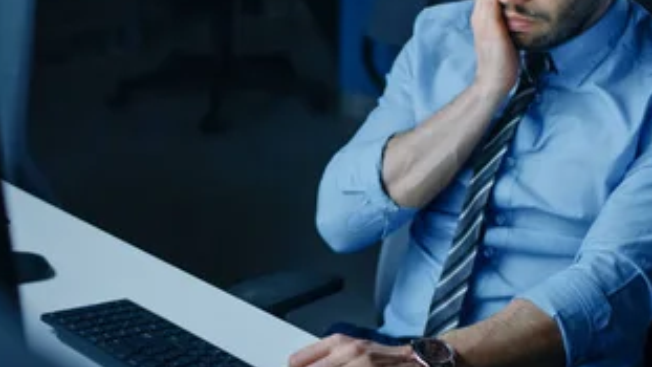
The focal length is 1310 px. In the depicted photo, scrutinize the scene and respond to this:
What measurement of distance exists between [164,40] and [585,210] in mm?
3841

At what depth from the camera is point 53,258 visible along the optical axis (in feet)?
5.06

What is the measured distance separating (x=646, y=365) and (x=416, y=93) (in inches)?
17.5

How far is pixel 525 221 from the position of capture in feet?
5.26

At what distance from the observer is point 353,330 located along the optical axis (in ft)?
5.44

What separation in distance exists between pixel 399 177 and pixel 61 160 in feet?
8.13

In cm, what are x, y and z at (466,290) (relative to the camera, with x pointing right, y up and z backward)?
(17, -13, -156)

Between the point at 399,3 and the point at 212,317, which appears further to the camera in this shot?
the point at 399,3

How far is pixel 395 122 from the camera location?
5.57 ft

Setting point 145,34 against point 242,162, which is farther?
point 145,34

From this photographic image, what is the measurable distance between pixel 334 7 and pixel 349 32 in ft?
2.29

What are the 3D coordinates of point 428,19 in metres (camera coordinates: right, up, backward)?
(0.13, 0.21, -1.72)

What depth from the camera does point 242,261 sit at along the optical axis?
3259 mm

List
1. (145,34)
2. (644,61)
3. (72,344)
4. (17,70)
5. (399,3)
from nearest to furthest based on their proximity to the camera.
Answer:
1. (72,344)
2. (644,61)
3. (17,70)
4. (399,3)
5. (145,34)

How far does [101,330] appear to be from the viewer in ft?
4.33

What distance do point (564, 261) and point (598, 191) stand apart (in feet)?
0.31

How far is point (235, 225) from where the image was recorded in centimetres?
349

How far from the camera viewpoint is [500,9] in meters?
1.59

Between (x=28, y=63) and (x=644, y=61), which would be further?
(x=28, y=63)

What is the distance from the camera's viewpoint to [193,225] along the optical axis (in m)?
3.47

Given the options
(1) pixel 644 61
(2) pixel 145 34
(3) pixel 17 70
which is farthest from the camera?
(2) pixel 145 34

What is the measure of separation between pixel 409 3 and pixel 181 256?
0.85 m

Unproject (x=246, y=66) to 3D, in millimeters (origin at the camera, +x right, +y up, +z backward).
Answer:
(-272, 401, -4455)
